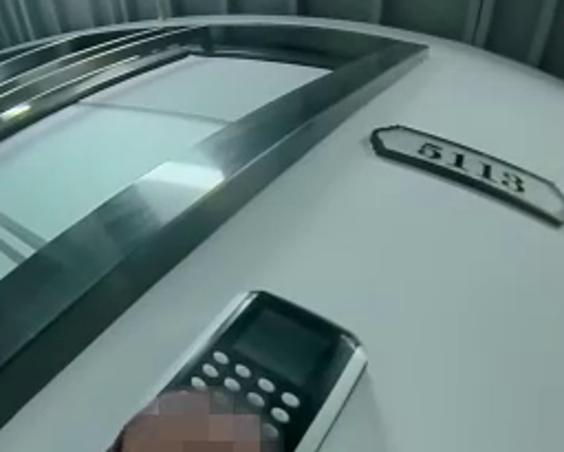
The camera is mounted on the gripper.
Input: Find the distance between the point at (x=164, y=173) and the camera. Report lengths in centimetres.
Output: 30.7
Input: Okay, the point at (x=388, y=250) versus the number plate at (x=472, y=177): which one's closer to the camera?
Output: point at (x=388, y=250)
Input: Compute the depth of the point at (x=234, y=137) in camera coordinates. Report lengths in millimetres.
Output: 371
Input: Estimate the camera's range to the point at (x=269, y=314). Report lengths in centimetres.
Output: 18.7
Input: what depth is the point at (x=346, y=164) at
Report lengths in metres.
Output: 0.414
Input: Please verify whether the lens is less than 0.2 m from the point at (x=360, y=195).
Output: no
